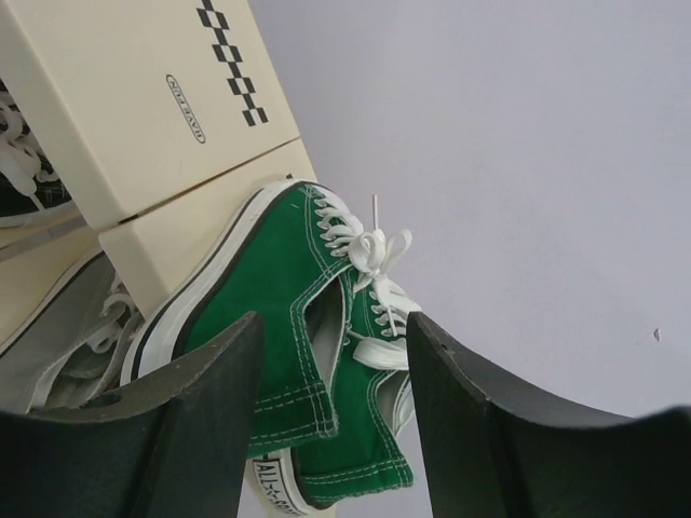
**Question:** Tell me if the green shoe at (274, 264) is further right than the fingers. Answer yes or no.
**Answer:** no

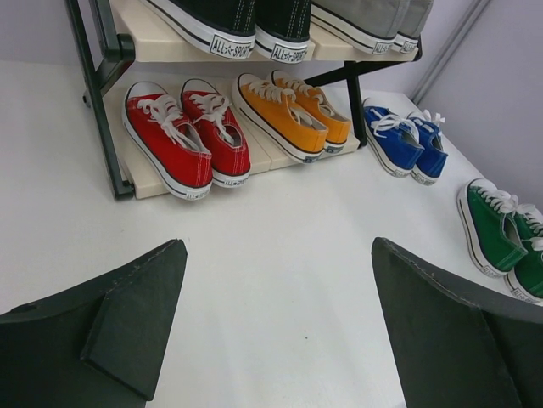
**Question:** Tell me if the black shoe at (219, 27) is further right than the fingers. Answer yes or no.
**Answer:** no

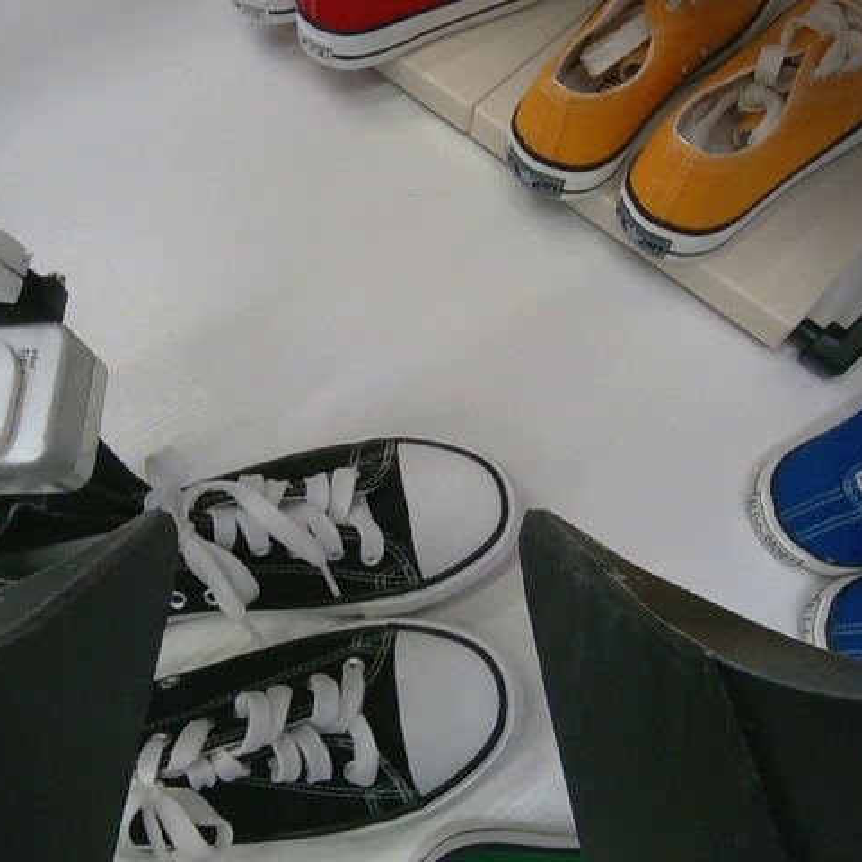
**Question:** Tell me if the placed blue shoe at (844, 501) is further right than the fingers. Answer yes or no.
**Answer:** yes

